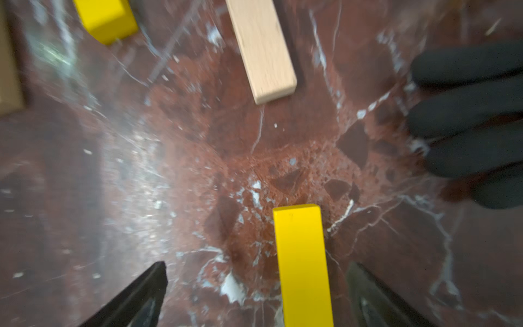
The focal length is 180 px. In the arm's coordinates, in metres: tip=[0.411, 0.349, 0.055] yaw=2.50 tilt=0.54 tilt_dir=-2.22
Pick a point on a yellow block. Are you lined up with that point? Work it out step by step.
Yellow block: at (300, 255)
Spot straight below the gripper: (256, 244)
Offset right in the image ≈ 0.027 m
Offset up in the image ≈ -0.001 m
Image right, in the arm's axes = (cos(yaw), sin(yaw)) = (cos(2.50), sin(2.50)) = (-0.801, 0.598)
Image up, in the arm's axes = (-sin(yaw), cos(yaw)) = (-0.598, -0.801)
Move = offset right · image right + offset up · image up = 0.027 · (-0.801, 0.598) + (-0.001) · (-0.598, -0.801) = (-0.021, 0.017) m
Goal = tip + move = (0.411, 0.349) + (-0.021, 0.017) = (0.390, 0.366) m
Length of the move = √((-0.021)² + 0.017²) = 0.027 m
Lined up (within 0.02 m)? 0.027 ≥ 0.02, so no
